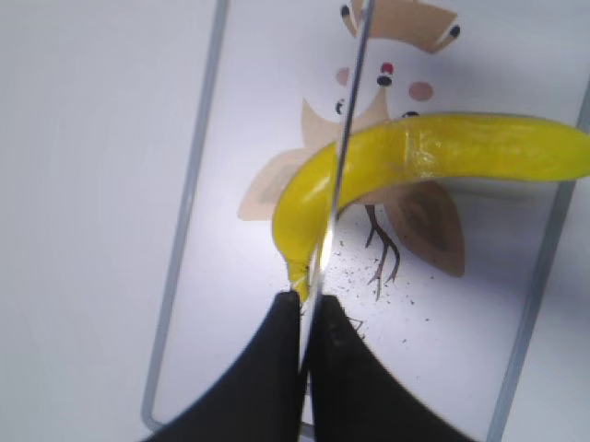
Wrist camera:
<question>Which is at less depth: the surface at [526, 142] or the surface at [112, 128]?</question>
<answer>The surface at [526, 142]</answer>
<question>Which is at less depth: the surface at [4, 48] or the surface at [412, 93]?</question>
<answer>The surface at [412, 93]</answer>
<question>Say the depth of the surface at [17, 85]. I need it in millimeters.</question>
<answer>322 mm</answer>
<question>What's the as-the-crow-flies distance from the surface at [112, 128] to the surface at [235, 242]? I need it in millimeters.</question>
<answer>115 mm</answer>
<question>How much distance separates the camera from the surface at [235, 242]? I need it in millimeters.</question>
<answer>300 mm</answer>
